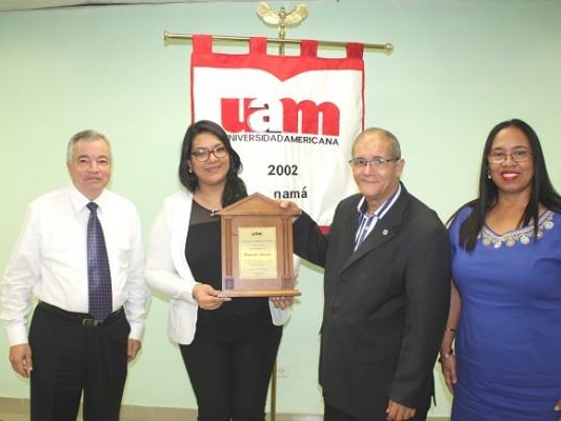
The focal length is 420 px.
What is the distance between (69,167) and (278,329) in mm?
1268

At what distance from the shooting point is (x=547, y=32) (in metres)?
2.94

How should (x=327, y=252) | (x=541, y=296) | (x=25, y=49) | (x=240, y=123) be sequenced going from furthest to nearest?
(x=25, y=49)
(x=240, y=123)
(x=327, y=252)
(x=541, y=296)

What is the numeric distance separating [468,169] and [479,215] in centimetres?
154

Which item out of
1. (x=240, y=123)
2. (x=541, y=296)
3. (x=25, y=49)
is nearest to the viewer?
(x=541, y=296)

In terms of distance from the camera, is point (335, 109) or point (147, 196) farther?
point (147, 196)

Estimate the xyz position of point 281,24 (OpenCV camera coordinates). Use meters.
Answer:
(0.01, -1.14, 2.56)

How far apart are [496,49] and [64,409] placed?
3.45 meters

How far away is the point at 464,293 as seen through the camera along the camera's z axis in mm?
1644

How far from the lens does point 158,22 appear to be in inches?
121

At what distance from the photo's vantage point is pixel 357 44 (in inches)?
103

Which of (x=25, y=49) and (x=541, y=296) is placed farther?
(x=25, y=49)

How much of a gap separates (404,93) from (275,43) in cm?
100

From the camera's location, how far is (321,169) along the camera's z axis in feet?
8.75

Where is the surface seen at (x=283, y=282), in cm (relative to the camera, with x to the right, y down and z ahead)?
(1, 32, 183)

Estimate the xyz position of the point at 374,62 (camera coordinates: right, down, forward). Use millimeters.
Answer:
(685, -1081, 3044)

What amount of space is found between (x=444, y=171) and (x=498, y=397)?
184 cm

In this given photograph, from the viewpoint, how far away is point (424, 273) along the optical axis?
1433 mm

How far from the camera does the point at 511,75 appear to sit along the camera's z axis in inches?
117

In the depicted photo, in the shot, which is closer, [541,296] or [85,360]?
[541,296]

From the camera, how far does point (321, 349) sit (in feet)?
5.65

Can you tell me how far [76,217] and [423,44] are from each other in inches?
100

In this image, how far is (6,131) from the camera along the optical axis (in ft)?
10.5
